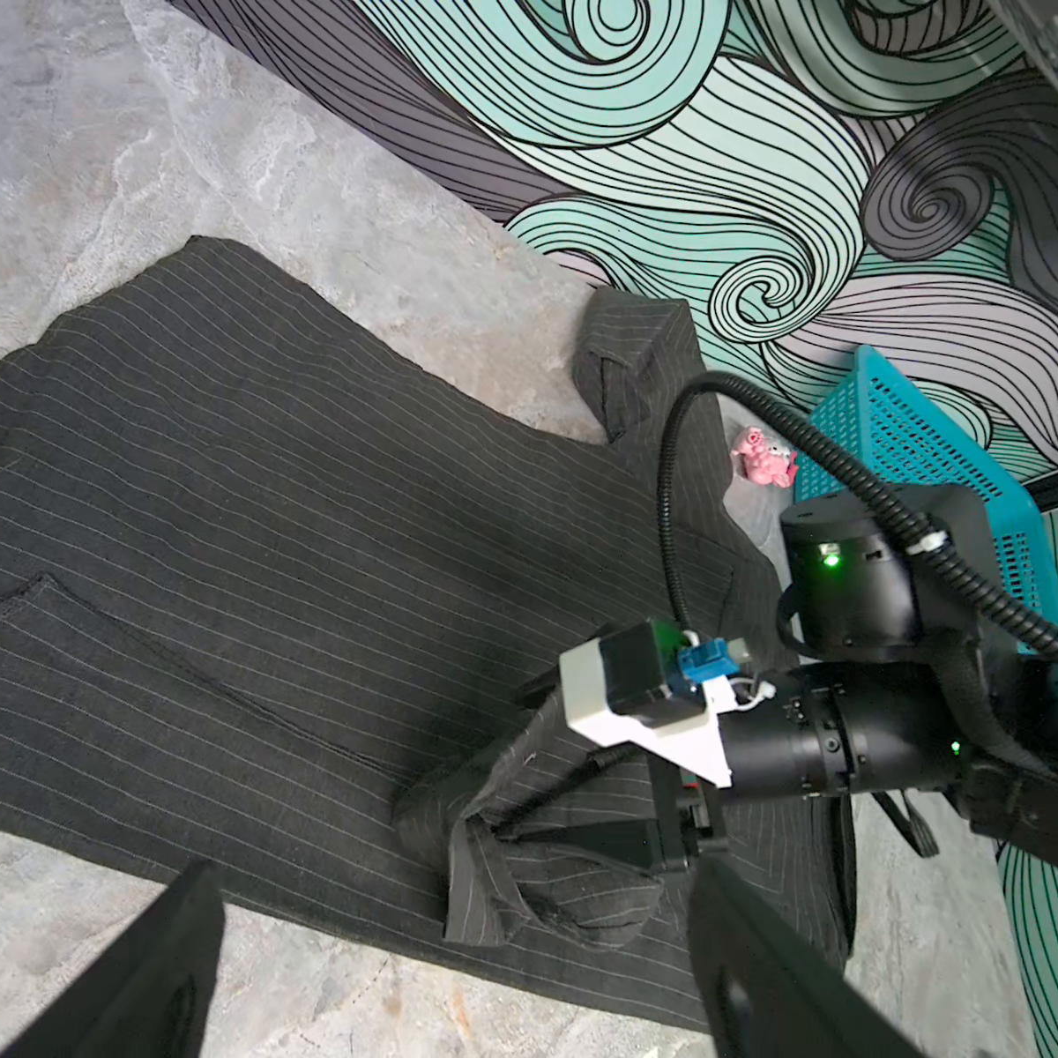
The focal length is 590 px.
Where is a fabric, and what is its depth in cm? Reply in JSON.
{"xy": [252, 570], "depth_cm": 36.4}
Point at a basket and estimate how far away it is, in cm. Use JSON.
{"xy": [858, 416], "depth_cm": 60.1}
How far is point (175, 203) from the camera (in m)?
0.429
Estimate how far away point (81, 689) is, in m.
0.302
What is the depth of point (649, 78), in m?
0.501
